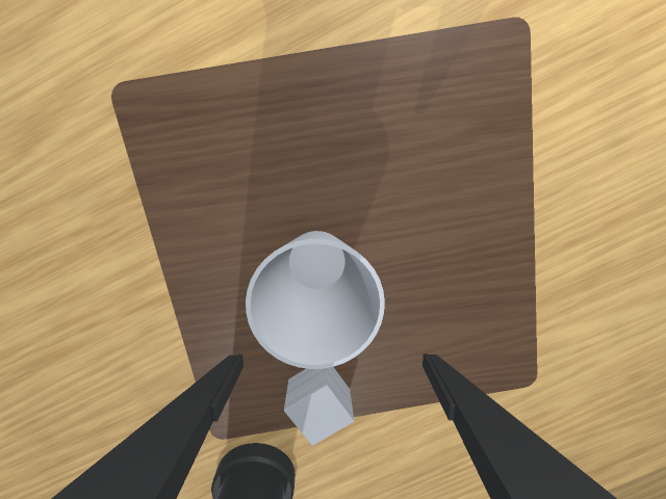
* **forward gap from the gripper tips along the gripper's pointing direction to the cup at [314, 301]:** 126 mm
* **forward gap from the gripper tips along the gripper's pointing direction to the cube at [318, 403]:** 109 mm
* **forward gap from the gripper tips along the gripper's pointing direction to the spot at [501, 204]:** 165 mm
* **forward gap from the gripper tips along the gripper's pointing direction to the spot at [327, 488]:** 156 mm
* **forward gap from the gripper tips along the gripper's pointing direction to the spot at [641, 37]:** 171 mm
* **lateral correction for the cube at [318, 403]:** left
